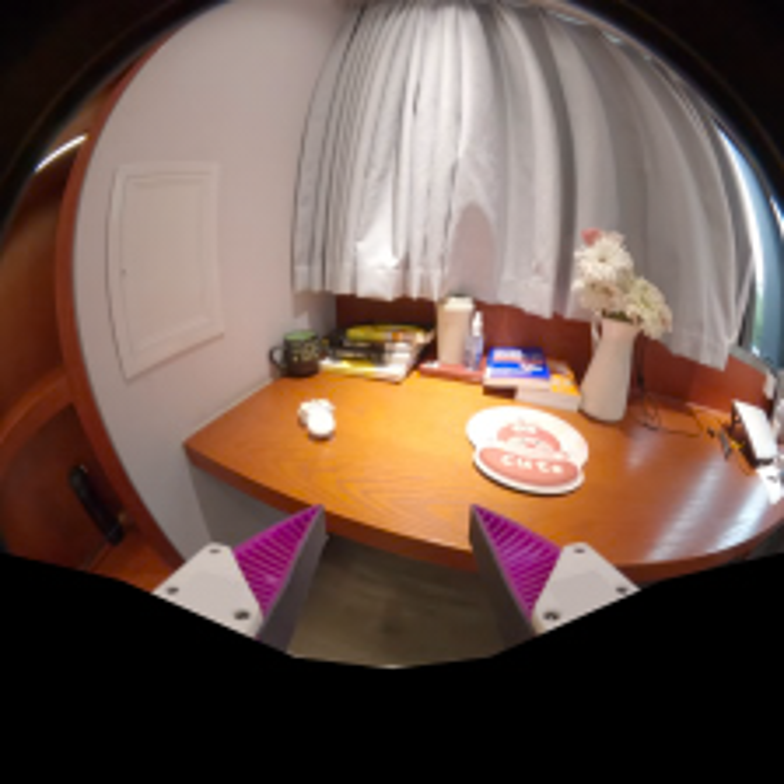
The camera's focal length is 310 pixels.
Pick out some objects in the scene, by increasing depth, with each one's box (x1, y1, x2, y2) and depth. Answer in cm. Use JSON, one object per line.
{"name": "white flower bouquet", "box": [574, 228, 672, 340], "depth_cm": 42.7}
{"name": "red and white placemat", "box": [466, 406, 588, 494], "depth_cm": 47.2}
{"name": "white vase", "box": [581, 318, 640, 424], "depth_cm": 52.0}
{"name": "book", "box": [514, 360, 581, 410], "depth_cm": 57.9}
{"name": "book", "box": [483, 346, 550, 392], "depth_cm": 66.8}
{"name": "clear plastic bottle", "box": [466, 312, 483, 371], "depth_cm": 67.9}
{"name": "beige cup", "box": [438, 298, 476, 364], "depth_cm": 67.9}
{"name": "dark green mug", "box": [270, 329, 326, 378], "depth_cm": 68.9}
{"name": "book", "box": [420, 360, 483, 385], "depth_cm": 72.2}
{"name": "book", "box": [326, 346, 413, 364], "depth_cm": 73.5}
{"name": "book", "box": [343, 326, 434, 346], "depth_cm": 76.4}

